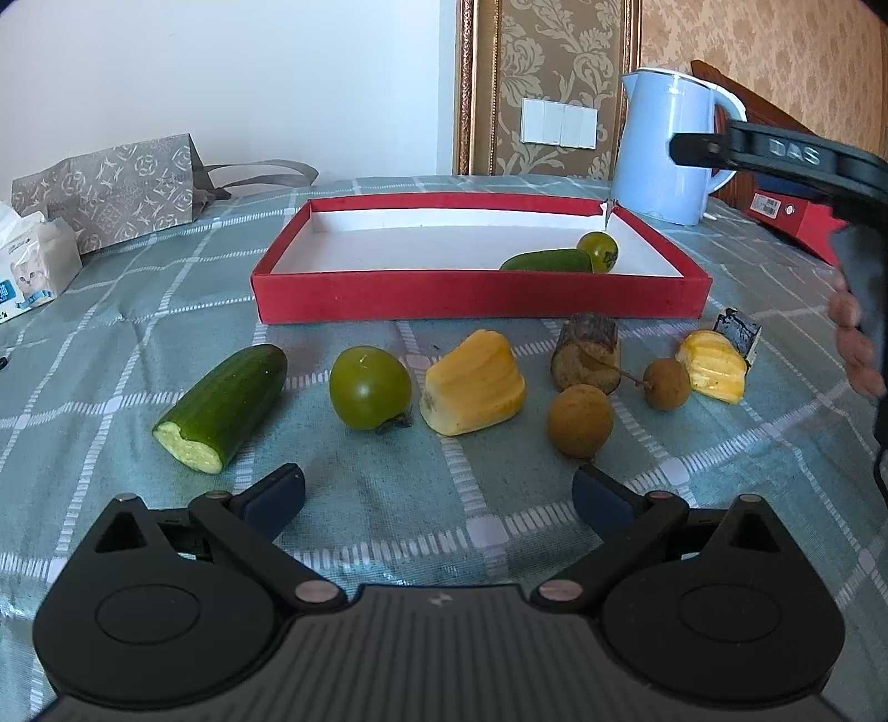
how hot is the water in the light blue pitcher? can't tell from a photo
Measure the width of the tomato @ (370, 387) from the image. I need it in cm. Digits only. 3
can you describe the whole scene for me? a table covered with a blue-green checked cloth holds a piece of cucumber, a green tomato, yellow segments and small round brown fruits. behind them is a shallow red box with a white inside, holding another green piece and a small tomato. a light blue pitcher, a gray patterned bag and a tissue pack sit around it, and a black gripper reaches in from the bottom.
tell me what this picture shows a black gripper faces a row of fruit and vegetable pieces on a checked tablecloth, with a shallow red box behind them.
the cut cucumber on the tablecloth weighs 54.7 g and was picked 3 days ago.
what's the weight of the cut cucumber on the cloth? it weighs 54.7 g.
